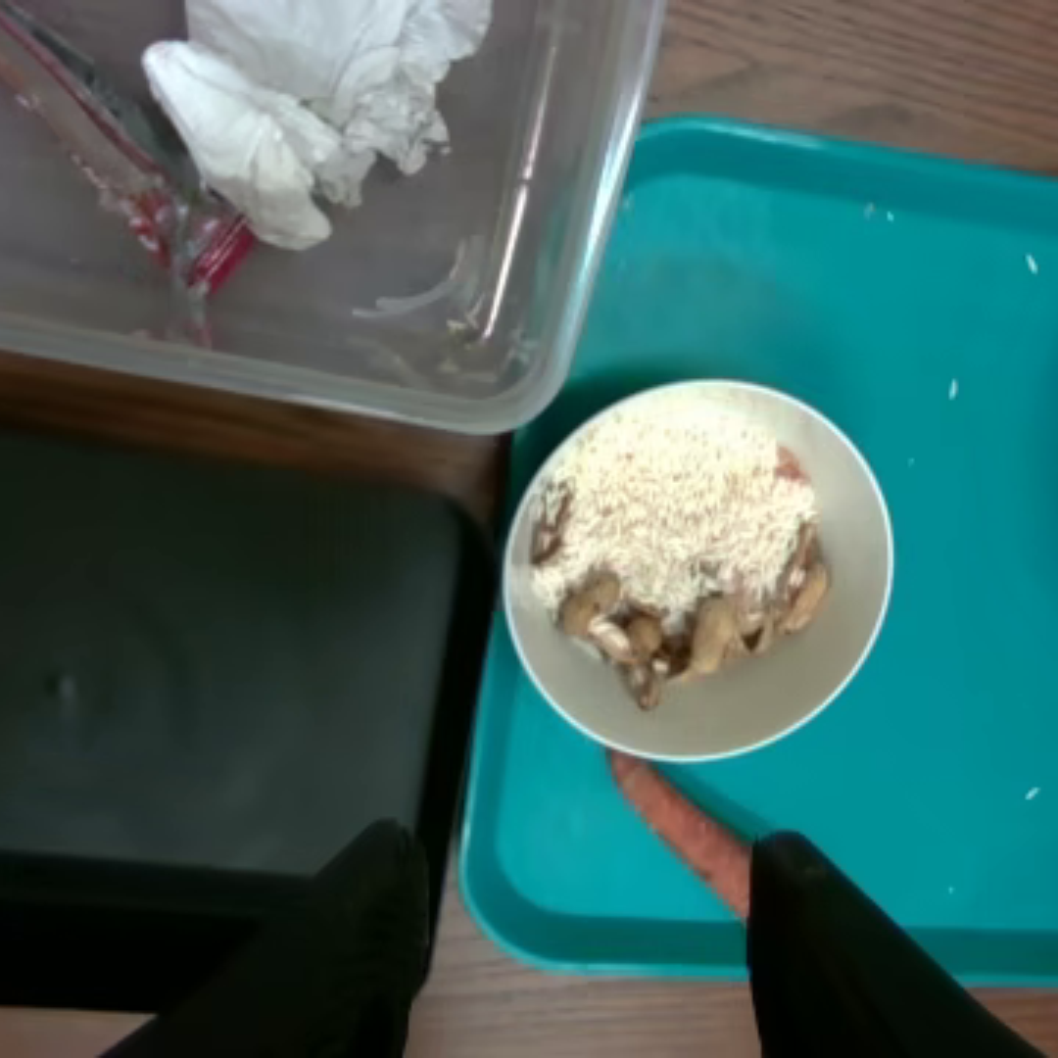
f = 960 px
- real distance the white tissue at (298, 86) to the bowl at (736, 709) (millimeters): 224
